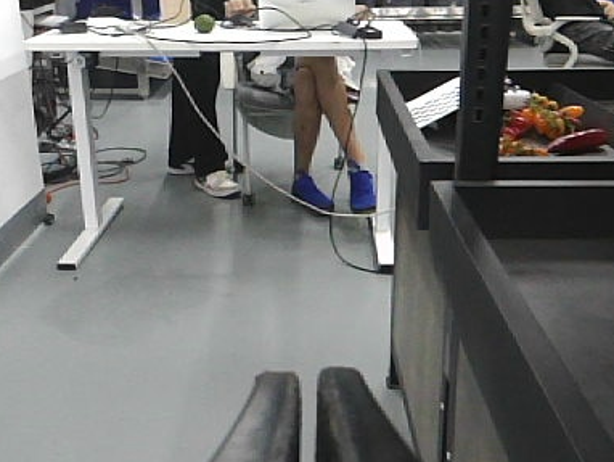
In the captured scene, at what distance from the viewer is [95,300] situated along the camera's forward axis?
7.916 ft

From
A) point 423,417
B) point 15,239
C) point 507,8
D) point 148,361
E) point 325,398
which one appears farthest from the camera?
point 15,239

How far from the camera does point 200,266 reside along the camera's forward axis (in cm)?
265.0

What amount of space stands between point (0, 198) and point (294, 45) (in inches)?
44.03

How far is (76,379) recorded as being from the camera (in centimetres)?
198.8

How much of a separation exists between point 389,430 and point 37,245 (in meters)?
2.908

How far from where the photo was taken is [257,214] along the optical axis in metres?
3.137

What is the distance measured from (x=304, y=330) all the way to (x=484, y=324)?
5.054 feet

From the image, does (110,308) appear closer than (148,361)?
No

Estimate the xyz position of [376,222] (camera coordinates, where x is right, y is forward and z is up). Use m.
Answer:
(0.250, 2.858, 0.029)

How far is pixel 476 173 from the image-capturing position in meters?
1.022

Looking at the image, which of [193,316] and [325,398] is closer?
[325,398]

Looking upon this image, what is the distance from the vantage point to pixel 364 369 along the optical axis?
2037 mm

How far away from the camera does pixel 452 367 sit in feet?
3.600

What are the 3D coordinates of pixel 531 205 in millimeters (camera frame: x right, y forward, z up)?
(275, 980, 32)

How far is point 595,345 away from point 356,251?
204.0 centimetres

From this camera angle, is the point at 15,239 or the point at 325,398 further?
the point at 15,239

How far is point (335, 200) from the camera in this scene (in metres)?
3.244

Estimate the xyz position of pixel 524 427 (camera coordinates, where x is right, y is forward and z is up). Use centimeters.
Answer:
(15.6, 57.4, -14.1)

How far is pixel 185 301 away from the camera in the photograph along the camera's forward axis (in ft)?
7.880

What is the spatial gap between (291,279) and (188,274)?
1.114 ft

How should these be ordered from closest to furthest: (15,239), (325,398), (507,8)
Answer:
1. (325,398)
2. (507,8)
3. (15,239)

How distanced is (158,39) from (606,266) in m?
1.859
